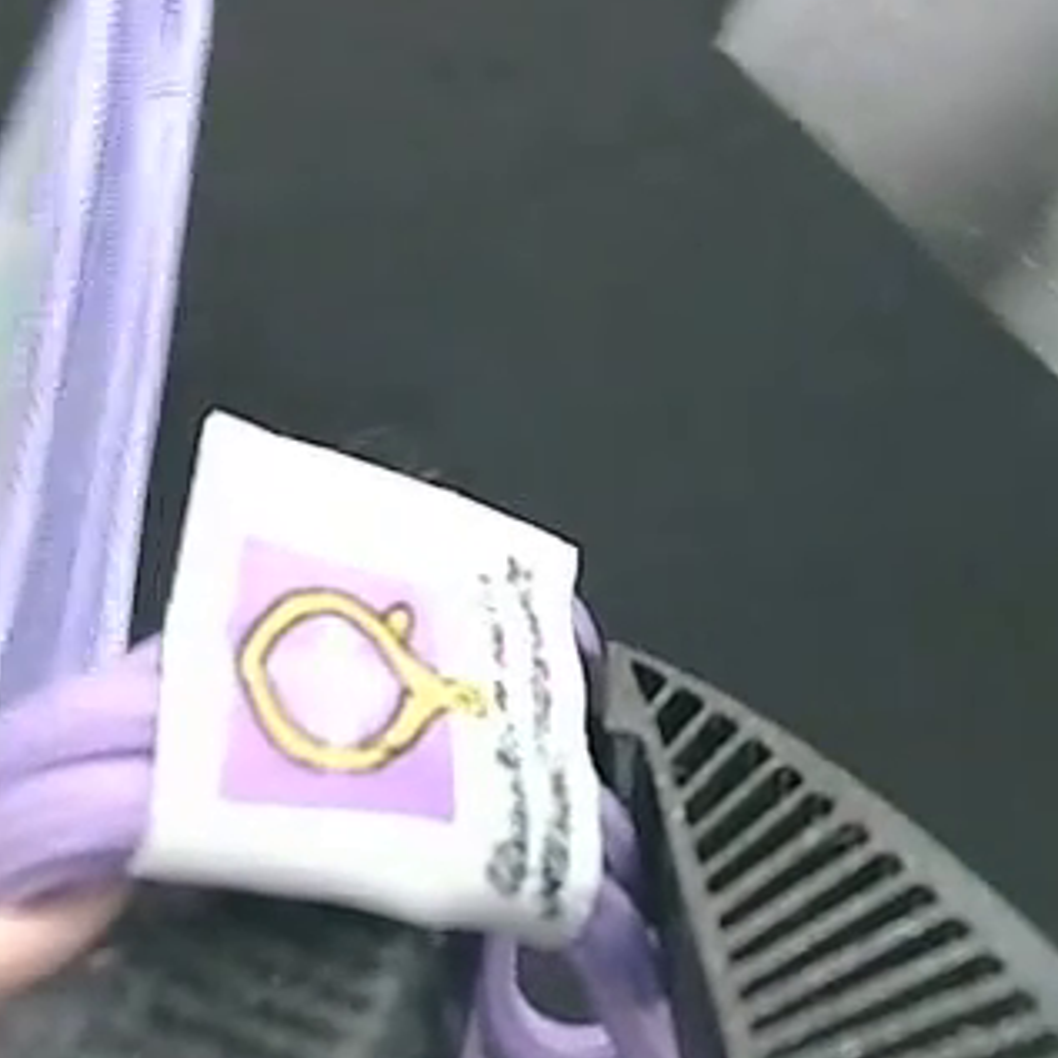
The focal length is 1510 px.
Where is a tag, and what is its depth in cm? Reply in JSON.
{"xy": [372, 665], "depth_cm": 10.0}
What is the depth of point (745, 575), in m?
0.378
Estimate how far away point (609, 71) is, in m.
0.475
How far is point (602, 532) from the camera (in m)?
0.370
